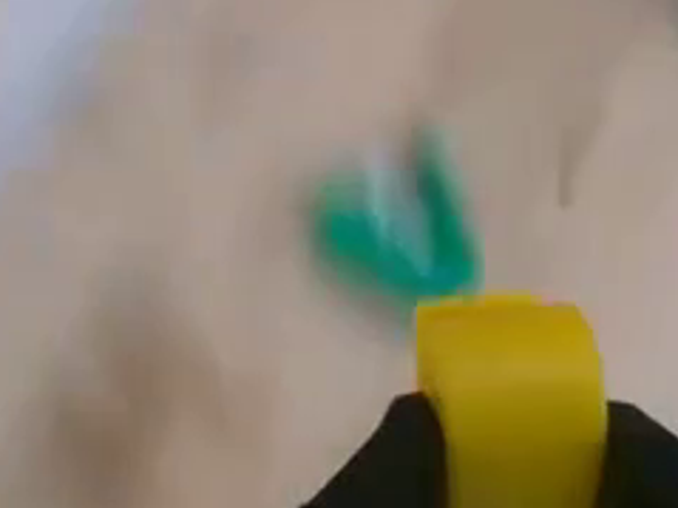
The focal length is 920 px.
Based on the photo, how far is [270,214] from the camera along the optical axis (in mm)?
211

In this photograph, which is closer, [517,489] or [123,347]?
[517,489]

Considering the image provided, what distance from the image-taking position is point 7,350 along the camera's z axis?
0.192 metres

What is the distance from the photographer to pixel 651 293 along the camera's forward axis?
0.766 feet

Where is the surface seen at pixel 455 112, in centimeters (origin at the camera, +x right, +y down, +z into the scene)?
(2.9, -3.5, 22.7)

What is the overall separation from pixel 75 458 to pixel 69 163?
0.062 m

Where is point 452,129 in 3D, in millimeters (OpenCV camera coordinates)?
(28, -31, 226)

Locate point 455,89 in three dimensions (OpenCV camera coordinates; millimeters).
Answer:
(29, -41, 228)

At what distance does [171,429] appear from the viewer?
19.8cm

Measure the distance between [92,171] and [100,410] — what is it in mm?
51

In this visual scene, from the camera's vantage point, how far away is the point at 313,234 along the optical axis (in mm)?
212

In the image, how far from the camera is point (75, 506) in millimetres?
190

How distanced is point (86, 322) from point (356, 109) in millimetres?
78

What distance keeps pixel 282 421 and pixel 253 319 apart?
23 mm

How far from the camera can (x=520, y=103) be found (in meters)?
0.232

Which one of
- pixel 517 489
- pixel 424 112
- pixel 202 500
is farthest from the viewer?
pixel 424 112

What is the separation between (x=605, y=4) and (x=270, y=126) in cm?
10.0

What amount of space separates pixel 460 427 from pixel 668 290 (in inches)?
6.31

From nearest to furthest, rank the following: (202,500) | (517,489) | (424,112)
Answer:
(517,489), (202,500), (424,112)

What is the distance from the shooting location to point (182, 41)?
0.212m

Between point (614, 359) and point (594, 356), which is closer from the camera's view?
point (594, 356)

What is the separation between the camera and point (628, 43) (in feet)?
0.799

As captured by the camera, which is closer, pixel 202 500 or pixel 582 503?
pixel 582 503
